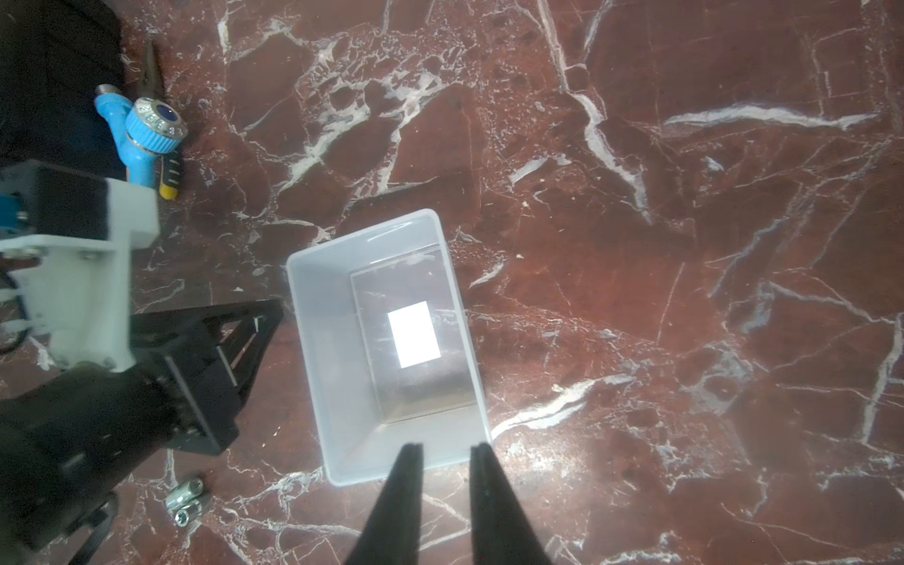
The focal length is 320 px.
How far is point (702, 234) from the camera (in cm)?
23.7
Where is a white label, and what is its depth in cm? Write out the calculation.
Position in the image: (413, 334)
Opposite edges: (393, 340), (433, 329)
Apparent size = sqrt((433 - 393)**2 + (340 - 329)**2) = 41 px
Actual size ~ 3.6 cm
Depth = focal length * actual size / apparent size = 320 * 3.6 / 41 = 28.1 cm
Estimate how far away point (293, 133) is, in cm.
30.5
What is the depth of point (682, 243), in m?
0.239
